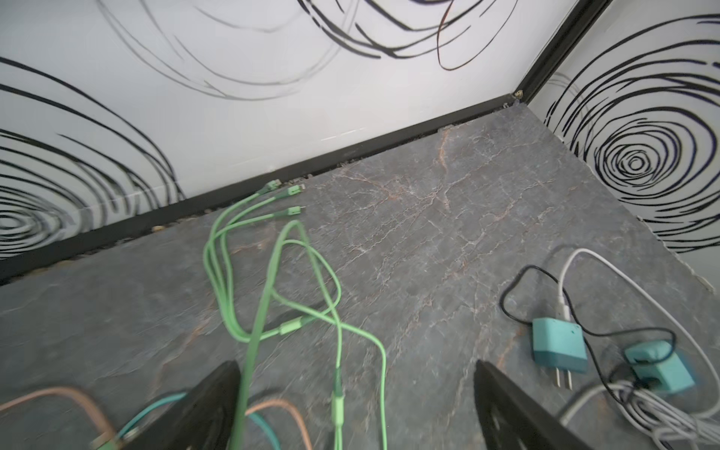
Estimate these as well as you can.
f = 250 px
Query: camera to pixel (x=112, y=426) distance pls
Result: 20.6 cm
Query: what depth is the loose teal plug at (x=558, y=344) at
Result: 25.5 cm
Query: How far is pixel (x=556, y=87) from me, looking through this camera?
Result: 47.0 cm
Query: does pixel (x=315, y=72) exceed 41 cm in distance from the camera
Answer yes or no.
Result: no
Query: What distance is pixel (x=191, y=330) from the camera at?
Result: 24.1 cm
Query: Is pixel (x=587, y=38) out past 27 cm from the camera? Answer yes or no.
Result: yes
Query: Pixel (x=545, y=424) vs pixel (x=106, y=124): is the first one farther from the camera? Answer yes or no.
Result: no
